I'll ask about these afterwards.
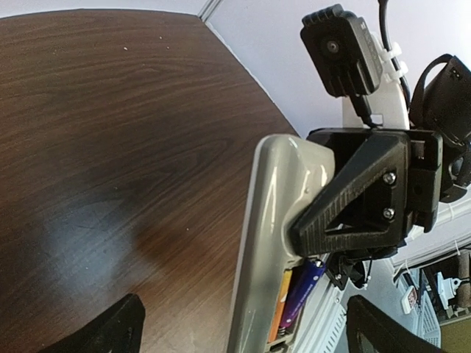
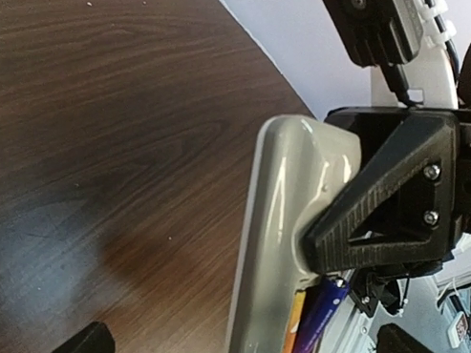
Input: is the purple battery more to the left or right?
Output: right
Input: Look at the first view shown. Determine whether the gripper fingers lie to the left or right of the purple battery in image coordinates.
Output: left
